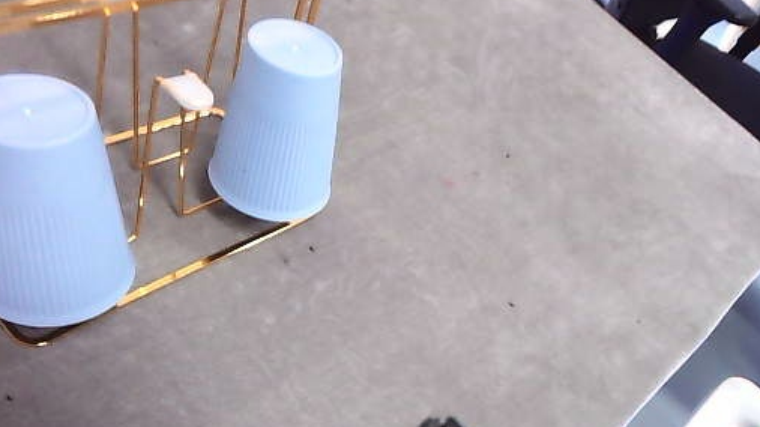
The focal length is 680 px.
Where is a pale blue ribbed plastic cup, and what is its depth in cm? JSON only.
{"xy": [45, 238], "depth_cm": 33.5}
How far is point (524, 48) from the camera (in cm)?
79.3
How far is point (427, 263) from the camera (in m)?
0.546
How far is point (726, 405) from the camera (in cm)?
57.5
